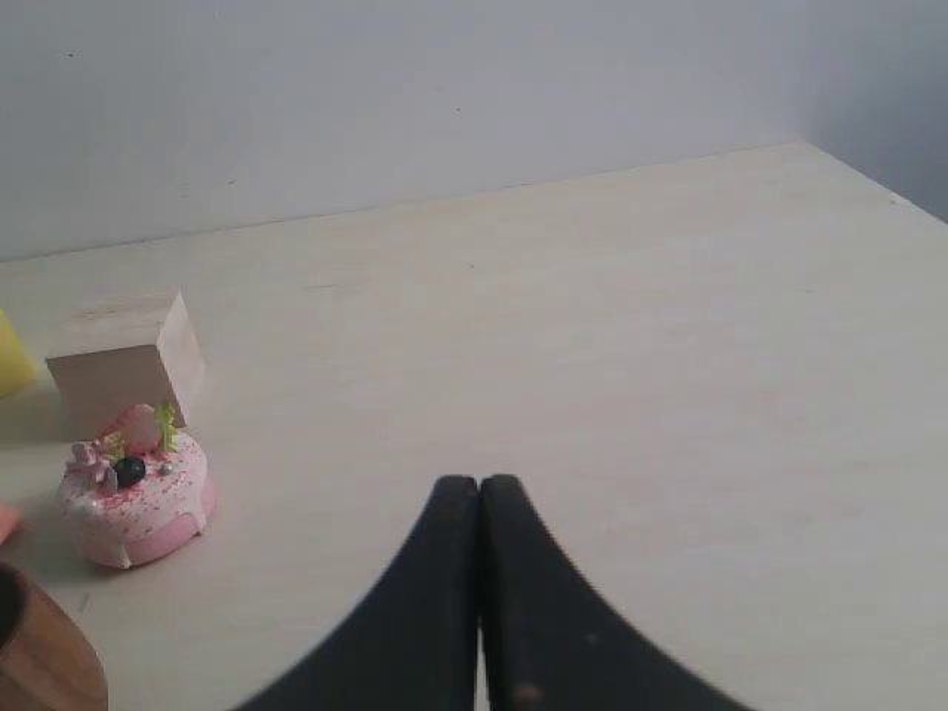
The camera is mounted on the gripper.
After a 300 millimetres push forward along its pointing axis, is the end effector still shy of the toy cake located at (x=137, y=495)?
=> No.
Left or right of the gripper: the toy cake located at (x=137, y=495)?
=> For the toy cake located at (x=137, y=495), it's left.
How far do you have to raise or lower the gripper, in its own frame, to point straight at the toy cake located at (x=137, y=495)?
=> It's 113 millimetres down in the gripper's frame.
